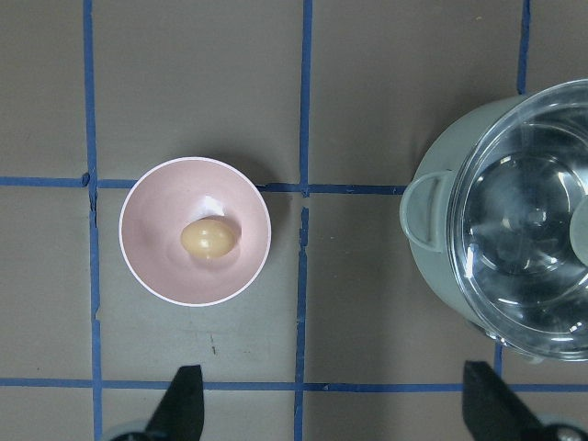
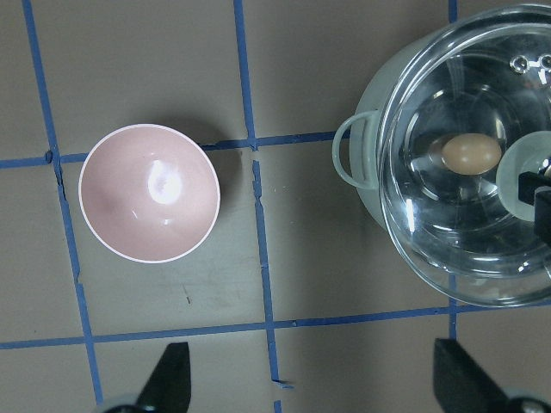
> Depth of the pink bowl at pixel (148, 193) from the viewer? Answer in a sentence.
From the look of it, the pink bowl at pixel (148, 193) is 48.2 centimetres from the camera.
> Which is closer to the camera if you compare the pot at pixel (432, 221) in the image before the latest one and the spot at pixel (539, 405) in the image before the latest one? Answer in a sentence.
Measured from the camera, the closer of the pot at pixel (432, 221) in the image before the latest one and the spot at pixel (539, 405) in the image before the latest one is the pot at pixel (432, 221) in the image before the latest one.
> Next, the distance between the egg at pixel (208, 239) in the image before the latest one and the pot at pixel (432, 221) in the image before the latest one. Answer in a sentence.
The Euclidean distance from the egg at pixel (208, 239) in the image before the latest one to the pot at pixel (432, 221) in the image before the latest one measures 22.5 centimetres.
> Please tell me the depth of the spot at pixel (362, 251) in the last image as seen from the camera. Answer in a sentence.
The distance between the camera and the spot at pixel (362, 251) in the last image comes out to 50.4 centimetres.
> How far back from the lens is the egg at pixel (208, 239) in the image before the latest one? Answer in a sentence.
The camera sees the egg at pixel (208, 239) in the image before the latest one at a depth of 44.8 centimetres.
